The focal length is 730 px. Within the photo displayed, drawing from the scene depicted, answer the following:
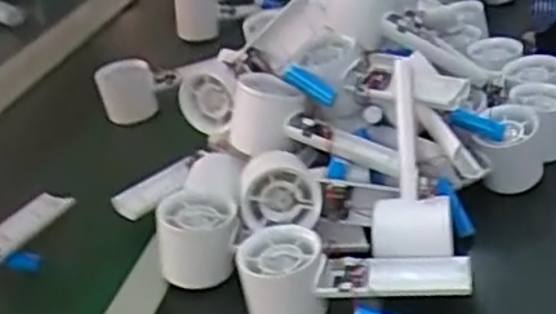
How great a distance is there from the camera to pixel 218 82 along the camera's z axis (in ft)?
2.116

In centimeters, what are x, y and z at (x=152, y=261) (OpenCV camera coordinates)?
(-9.1, 7.7, 56.1)

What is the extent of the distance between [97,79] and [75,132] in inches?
2.50

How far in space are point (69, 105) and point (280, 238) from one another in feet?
1.365

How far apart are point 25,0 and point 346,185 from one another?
106.6 centimetres

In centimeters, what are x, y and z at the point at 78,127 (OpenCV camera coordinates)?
(-21.9, -3.3, 85.8)

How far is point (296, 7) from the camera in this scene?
608mm

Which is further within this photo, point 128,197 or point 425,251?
point 128,197

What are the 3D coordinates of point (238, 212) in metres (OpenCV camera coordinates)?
(-0.029, 0.041, 0.556)

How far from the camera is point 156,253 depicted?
22.06 inches

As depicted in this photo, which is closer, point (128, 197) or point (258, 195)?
point (258, 195)

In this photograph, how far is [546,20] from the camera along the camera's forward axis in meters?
2.724

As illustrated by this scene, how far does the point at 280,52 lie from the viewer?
0.637 metres

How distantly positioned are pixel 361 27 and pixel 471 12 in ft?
0.637

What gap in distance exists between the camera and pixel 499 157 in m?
0.592

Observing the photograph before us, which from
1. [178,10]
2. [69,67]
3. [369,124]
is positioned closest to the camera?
[369,124]

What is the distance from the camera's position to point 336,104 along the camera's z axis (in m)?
0.609

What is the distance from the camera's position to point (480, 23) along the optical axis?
812 millimetres

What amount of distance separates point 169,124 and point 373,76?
1.161 feet

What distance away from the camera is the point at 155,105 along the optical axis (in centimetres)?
87.2

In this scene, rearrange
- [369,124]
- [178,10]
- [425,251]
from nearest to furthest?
1. [425,251]
2. [369,124]
3. [178,10]

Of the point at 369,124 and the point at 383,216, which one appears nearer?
the point at 383,216

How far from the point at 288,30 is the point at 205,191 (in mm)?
153
